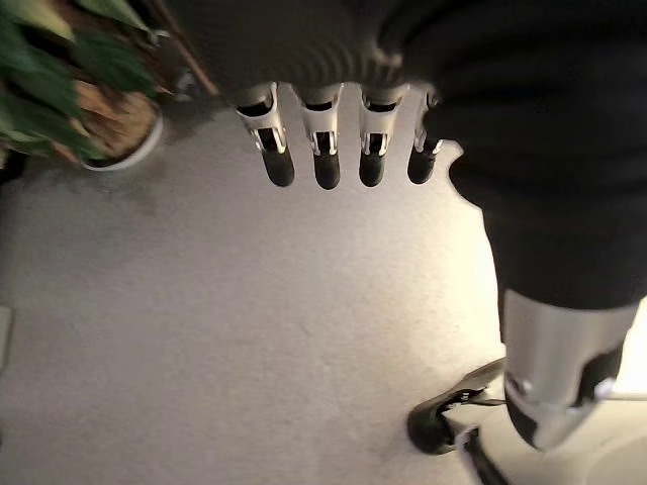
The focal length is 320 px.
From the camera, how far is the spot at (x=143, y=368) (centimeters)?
64.2
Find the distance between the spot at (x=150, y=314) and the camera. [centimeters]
67.1
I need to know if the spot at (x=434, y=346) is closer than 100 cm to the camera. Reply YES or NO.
YES.
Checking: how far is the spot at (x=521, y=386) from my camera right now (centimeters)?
12.4
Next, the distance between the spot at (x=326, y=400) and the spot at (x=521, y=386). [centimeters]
49.3
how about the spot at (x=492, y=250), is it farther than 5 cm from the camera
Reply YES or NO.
YES.
